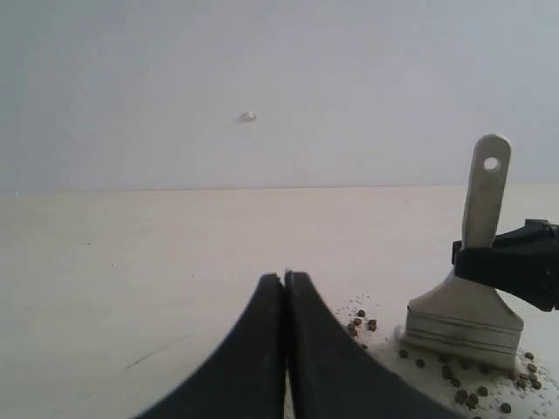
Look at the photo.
Please tell me the depth of the brush near x=486, y=201 as seen from the camera. Answer in m.

0.303 m

What depth would a depth sensor at the camera report for pixel x=188, y=176, in m?

0.693 m

What depth would a depth sensor at the camera report for pixel x=465, y=291, in m?

0.358 m

